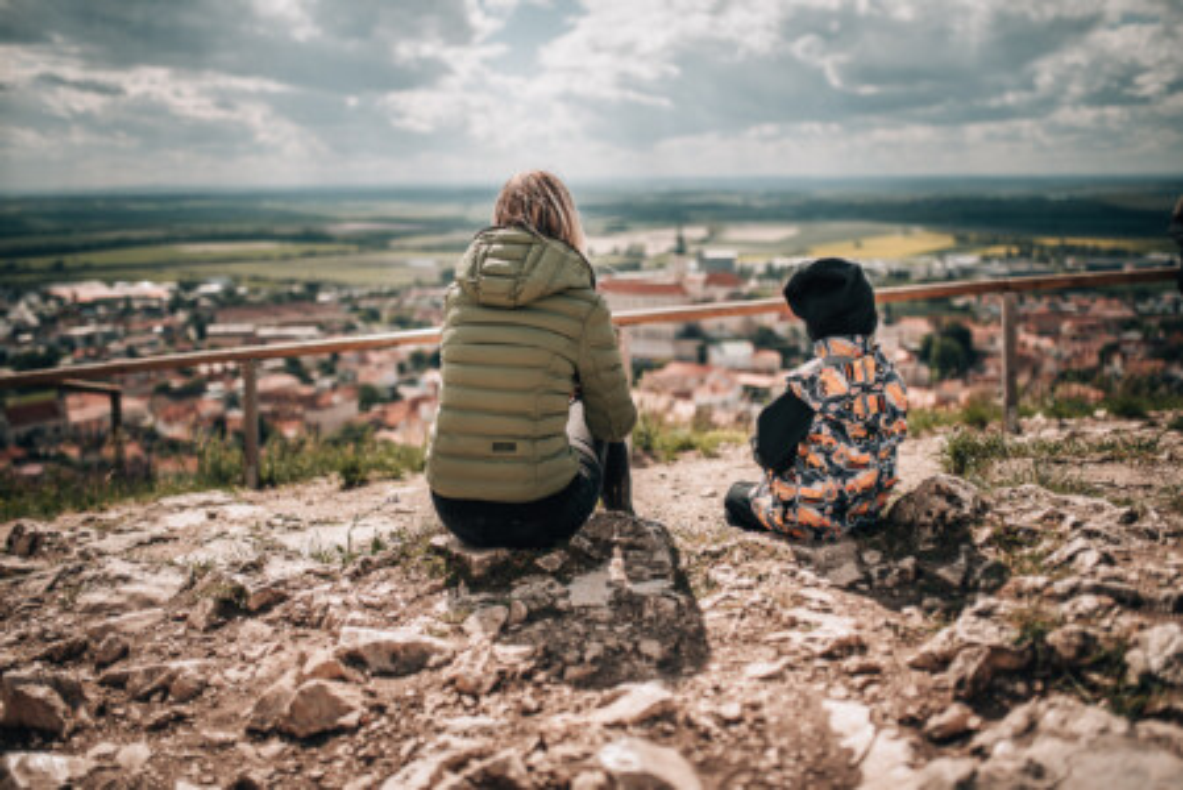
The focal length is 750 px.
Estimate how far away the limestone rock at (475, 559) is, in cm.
329.1
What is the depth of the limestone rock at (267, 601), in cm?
323.2
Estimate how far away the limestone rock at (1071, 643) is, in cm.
214.5
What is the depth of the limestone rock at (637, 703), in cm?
226.3
